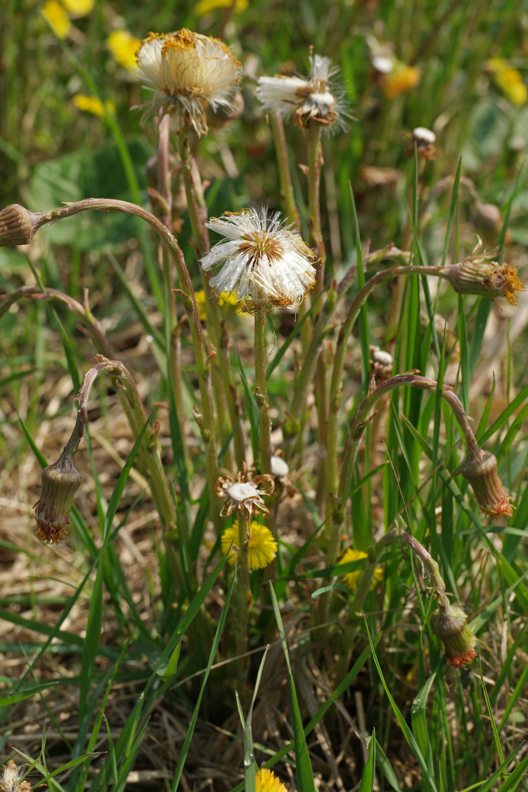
Ignore everything else; how wide is the yellow floret at column 255, row 545, in cm?

2.3 centimeters

What's the scaly stem at column 317, row 290's width, in cm?

0.6 centimeters

Looking at the picture, what's the actual width of the green stem at column 211, row 303, in cm?

0.4 centimeters

I need the length of the dried flower head at column 260, row 260. Use cm.

4.4 centimeters

I'm curious how wide the curved stem at column 191, row 319 is. Use cm.

0.4 centimeters

Please estimate the real-world length of the drooping flower bud at column 60, row 487, taking its longest visible dimension. Use cm.

6.4 centimeters

checking depth order, the dried flower head at column 260, row 260 or the green stem at column 211, row 303 nearer the camera?

The dried flower head

